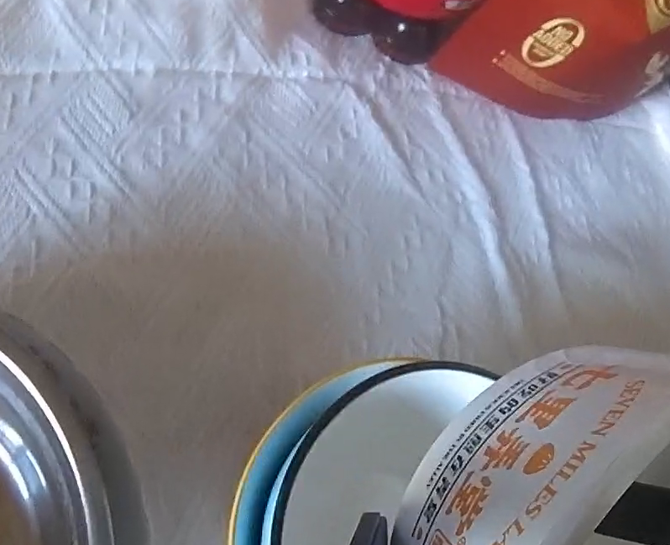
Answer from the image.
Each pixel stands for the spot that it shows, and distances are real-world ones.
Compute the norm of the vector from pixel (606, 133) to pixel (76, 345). 0.409 metres
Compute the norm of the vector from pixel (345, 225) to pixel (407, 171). 0.057 metres
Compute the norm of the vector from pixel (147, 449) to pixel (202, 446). 0.025 metres
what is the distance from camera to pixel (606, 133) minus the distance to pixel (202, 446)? 0.194 metres
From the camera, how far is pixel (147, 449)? 0.259 metres
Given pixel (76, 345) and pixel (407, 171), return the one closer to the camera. Pixel (76, 345)
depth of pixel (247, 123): 0.340 metres
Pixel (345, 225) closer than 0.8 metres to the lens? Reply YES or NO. YES
